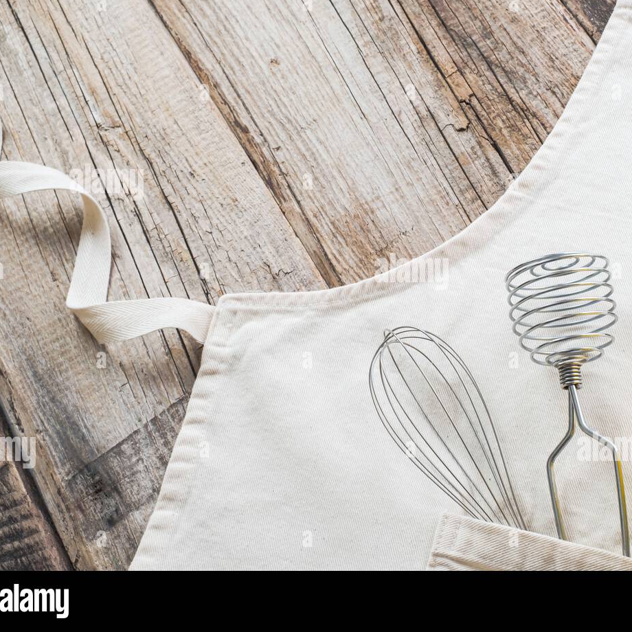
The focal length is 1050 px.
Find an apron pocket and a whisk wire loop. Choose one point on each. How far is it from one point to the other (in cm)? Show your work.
Apron pocket: at (514, 549), depth ~ 57.6 cm
Whisk wire loop: at (442, 423), depth ~ 66.3 cm
Difference across the image ~ 7.0 cm
Depth difference = 66.3 - 57.6 = 8.7 cm
Straight-line distance = sqrt(difference across the image**2 + depth difference**2) = sqrt(7.0**2 + 8.7**2) = 11.2 cm
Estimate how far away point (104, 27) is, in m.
0.837
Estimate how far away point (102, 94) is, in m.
0.814
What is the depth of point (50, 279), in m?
0.755
